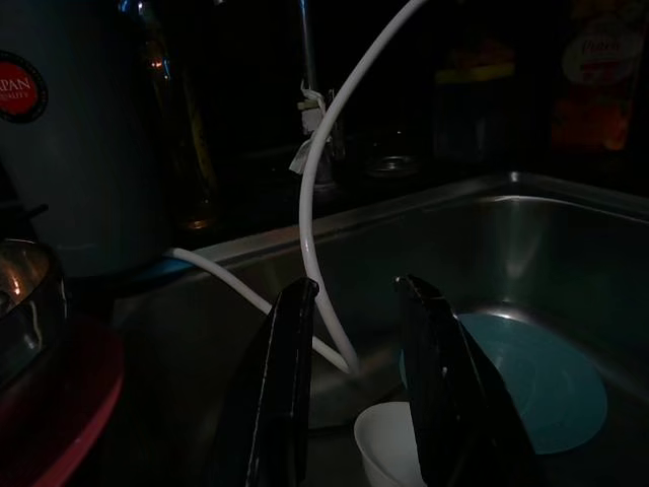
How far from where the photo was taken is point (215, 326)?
1.350ft

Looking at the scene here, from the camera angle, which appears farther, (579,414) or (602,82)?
(602,82)

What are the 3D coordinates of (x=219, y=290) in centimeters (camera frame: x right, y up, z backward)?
(-10.5, -4.7, -41.0)

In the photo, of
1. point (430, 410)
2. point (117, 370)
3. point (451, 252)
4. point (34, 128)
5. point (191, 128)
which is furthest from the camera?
point (451, 252)

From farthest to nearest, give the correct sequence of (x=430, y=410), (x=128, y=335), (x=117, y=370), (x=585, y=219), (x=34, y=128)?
1. (x=585, y=219)
2. (x=128, y=335)
3. (x=34, y=128)
4. (x=117, y=370)
5. (x=430, y=410)

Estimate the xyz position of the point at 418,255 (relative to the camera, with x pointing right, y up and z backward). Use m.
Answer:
(0.109, -0.015, -0.494)

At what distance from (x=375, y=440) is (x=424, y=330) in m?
0.342

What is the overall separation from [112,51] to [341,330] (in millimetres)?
277

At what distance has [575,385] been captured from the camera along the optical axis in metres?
0.442

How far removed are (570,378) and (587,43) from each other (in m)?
0.381

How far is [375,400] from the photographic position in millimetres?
474

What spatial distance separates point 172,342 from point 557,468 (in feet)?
1.210

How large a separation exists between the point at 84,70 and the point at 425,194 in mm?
362

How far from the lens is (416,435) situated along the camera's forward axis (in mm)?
88

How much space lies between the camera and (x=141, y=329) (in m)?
0.362

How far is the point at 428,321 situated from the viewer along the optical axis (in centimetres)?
8.3

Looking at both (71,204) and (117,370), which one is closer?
(117,370)

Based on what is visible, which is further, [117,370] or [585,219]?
[585,219]

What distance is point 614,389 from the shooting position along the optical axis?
1.423ft

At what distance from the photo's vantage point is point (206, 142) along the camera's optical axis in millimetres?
418

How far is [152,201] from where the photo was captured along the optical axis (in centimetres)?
36.7

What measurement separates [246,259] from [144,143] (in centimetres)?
14.2

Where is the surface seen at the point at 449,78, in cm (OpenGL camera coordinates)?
(15.7, 20.8, -52.5)
